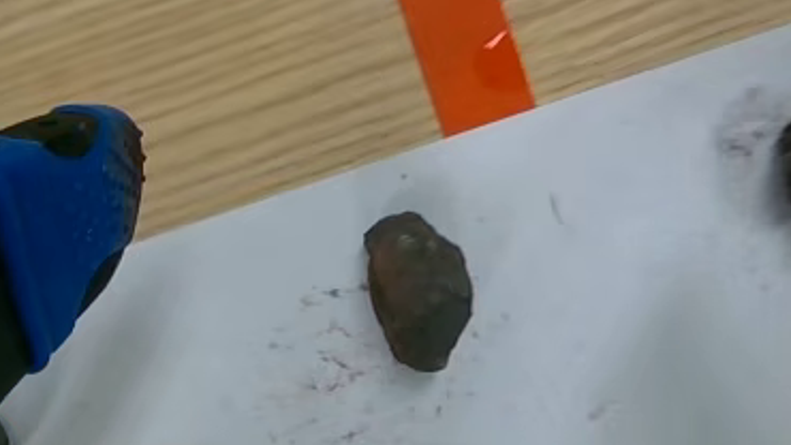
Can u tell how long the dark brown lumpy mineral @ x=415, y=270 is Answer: 3.0 cm
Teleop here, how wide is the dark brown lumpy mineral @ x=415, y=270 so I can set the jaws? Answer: 1.9 cm
